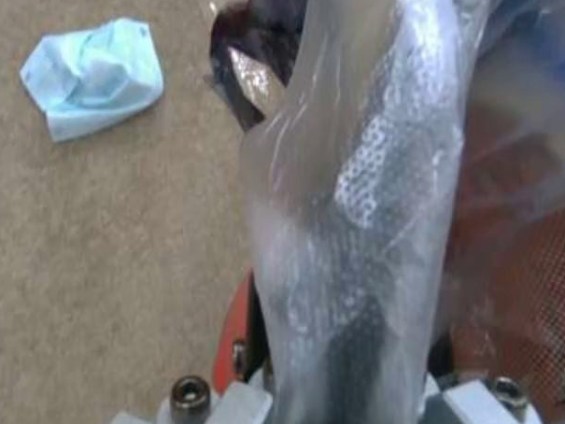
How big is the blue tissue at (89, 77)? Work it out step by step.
Actual span ≈ 12.3 cm
Edges: (28, 96), (157, 58)
Span in the image = √((157 − 28)² + (96 − 58)²) = 134 px
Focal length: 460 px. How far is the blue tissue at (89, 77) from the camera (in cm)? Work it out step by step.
Depth = focal length × actual span / span in the image = 460 × 12.3 / 134 = 42.2 cm
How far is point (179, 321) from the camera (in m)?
0.395
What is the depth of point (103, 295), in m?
0.392
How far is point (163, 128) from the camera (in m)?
0.439
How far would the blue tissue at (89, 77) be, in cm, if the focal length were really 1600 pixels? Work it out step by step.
Depth = focal length × actual span / span in the image = 1600 × 12.3 / 134 = 146.9 cm
